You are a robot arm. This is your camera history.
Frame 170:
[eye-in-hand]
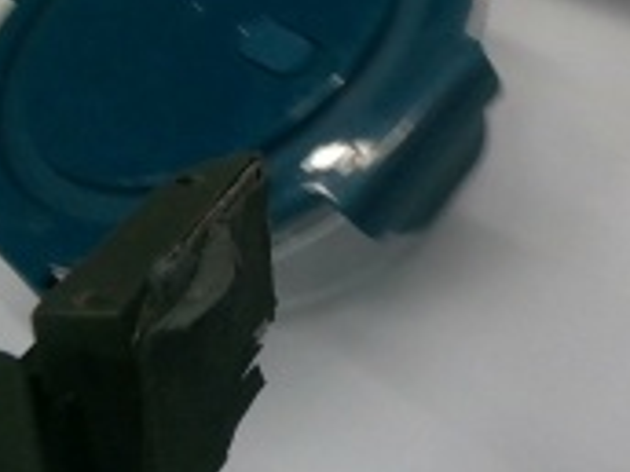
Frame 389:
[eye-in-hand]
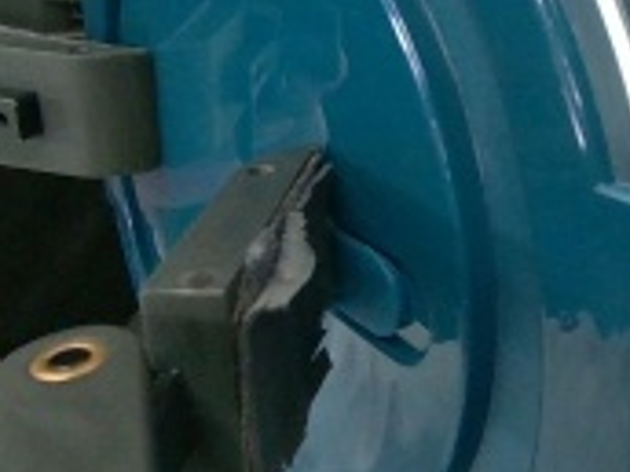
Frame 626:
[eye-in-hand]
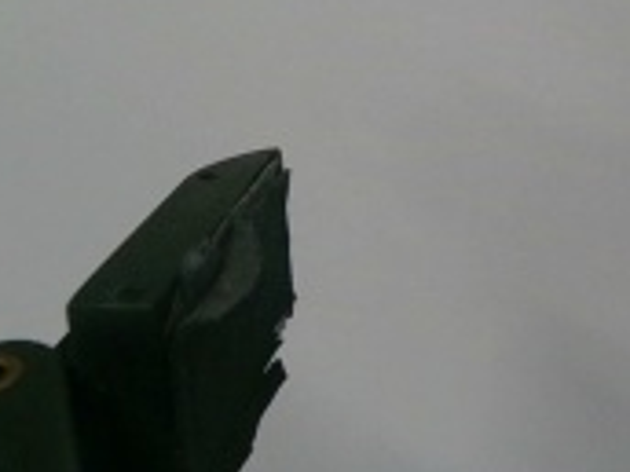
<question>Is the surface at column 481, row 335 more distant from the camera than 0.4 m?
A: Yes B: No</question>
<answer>B</answer>
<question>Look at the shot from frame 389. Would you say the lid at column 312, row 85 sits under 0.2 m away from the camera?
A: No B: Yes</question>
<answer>B</answer>
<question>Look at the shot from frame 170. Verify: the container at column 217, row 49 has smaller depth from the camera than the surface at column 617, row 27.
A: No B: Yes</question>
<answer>B</answer>
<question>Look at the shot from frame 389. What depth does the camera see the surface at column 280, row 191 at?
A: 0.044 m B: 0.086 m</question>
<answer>B</answer>
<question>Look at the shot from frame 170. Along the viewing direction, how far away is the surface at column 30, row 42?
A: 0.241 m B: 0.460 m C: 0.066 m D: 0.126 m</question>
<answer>A</answer>
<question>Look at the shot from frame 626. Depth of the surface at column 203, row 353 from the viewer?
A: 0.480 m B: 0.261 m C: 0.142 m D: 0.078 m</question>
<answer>D</answer>
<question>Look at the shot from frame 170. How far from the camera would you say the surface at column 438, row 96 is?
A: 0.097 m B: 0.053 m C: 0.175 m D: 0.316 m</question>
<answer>C</answer>
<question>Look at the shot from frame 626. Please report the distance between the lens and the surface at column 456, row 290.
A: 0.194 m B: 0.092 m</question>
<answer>A</answer>
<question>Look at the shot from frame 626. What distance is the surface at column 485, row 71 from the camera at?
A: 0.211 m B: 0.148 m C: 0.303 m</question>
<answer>A</answer>
